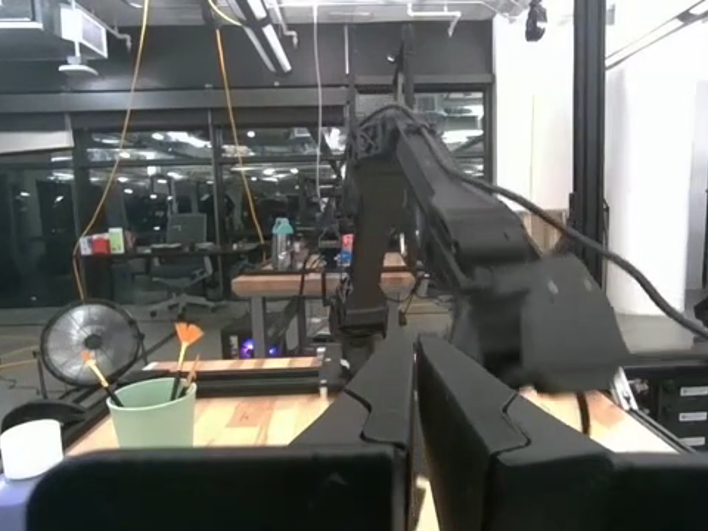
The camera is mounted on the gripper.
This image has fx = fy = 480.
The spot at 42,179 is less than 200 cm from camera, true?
no
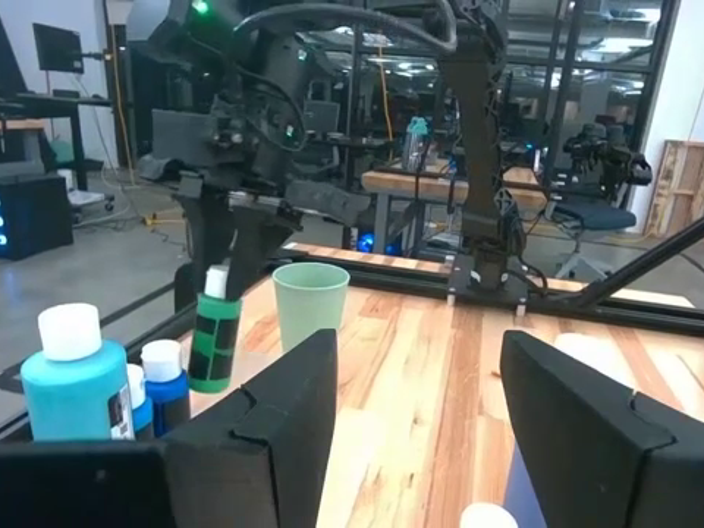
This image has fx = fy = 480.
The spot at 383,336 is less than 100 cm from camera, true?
yes
